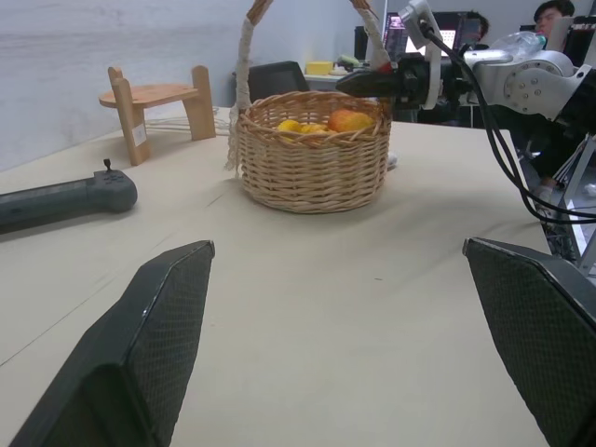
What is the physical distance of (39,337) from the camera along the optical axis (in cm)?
30.3

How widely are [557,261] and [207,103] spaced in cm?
75.5

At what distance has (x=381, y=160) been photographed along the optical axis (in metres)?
0.459

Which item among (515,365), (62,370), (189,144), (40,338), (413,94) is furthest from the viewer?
(189,144)

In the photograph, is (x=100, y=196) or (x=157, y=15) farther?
(x=157, y=15)

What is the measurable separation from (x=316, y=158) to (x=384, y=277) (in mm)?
152

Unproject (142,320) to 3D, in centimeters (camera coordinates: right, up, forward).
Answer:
(-2.6, -1.6, 6.1)

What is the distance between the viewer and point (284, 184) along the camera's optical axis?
438 mm

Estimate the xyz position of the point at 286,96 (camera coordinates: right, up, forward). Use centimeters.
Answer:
(-1.8, 19.5, 54.9)

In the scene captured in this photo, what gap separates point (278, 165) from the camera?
428 mm

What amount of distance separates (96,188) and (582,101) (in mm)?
562

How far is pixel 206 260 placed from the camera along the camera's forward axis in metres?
0.097

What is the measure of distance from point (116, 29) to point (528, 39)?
811 millimetres

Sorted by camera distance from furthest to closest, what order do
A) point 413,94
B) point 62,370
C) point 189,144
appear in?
point 189,144 > point 413,94 > point 62,370

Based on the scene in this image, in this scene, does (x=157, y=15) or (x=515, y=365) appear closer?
(x=515, y=365)

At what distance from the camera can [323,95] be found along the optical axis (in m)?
0.553

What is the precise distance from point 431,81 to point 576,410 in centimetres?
39.7

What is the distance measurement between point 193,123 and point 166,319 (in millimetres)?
754

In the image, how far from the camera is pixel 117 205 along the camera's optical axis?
1.556 ft

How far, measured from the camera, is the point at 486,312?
93 millimetres

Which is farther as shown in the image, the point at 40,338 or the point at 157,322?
the point at 40,338

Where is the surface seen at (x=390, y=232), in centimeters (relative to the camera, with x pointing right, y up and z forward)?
(10.9, -0.8, 43.3)

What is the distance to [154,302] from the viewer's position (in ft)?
0.214
